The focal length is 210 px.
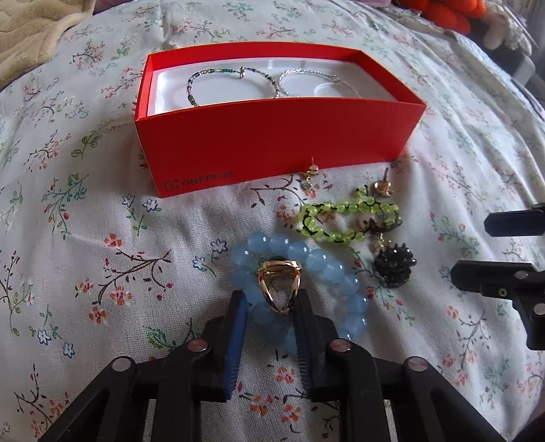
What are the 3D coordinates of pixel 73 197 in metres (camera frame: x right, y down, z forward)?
(-0.139, -0.022, 0.130)

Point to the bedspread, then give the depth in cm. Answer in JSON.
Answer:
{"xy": [102, 238], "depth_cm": 12.3}

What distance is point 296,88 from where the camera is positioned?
6.32 inches

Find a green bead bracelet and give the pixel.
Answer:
[347,218]

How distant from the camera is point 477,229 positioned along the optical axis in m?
0.17

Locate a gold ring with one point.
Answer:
[278,289]

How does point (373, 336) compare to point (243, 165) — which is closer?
point (373, 336)

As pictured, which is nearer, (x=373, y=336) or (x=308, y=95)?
(x=373, y=336)

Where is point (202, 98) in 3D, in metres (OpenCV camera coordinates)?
(-0.046, -0.084, 0.139)

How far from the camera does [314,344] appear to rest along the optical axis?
3.10 inches

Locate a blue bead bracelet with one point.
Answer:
(344, 282)

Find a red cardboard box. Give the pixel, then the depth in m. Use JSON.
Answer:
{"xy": [279, 136], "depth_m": 0.132}

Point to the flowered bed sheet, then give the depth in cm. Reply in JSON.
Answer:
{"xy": [85, 255], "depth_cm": 11.7}

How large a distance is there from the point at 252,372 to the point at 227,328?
0.129 feet

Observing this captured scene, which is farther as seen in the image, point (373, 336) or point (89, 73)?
point (89, 73)

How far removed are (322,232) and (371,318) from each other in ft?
0.19

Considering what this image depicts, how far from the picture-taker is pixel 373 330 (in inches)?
4.75

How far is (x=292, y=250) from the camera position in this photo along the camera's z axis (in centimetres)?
13.1

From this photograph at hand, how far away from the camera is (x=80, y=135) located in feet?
0.51

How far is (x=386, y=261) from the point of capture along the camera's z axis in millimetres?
131

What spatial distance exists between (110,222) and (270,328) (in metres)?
0.11

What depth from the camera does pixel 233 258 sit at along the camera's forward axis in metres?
0.13
